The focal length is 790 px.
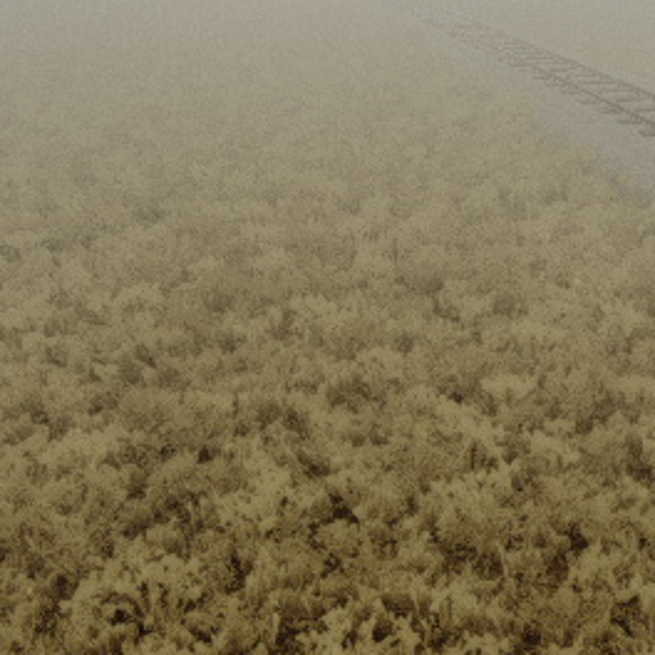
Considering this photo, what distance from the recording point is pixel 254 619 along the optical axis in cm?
645

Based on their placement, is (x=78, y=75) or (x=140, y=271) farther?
(x=78, y=75)

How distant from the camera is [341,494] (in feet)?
25.6

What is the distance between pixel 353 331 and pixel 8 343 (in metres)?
4.44

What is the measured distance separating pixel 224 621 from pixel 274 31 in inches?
1273

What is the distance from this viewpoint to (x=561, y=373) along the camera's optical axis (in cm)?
842

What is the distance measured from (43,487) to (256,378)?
7.70 ft

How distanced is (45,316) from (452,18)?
103ft

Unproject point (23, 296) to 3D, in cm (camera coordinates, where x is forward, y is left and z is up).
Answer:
(1200, 402, 51)

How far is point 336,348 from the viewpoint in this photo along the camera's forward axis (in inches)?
386

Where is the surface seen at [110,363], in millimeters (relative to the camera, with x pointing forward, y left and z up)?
(10289, 2468, -361)

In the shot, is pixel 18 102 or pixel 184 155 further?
pixel 18 102

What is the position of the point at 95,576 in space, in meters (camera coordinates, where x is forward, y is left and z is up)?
(6.79, 1.67, -1.85)

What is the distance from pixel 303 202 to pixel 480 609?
9.57 m

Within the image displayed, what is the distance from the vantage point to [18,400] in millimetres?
9480

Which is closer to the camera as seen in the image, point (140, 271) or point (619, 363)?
point (619, 363)

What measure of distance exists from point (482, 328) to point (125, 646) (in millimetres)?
5444

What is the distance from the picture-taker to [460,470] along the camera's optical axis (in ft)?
25.4

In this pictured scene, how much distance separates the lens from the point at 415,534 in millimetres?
7066

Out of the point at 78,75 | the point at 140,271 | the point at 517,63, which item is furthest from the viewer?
the point at 78,75

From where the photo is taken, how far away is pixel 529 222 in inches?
494

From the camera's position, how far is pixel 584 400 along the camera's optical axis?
8.43 m

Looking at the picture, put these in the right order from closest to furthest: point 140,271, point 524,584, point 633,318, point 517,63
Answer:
point 524,584
point 633,318
point 140,271
point 517,63
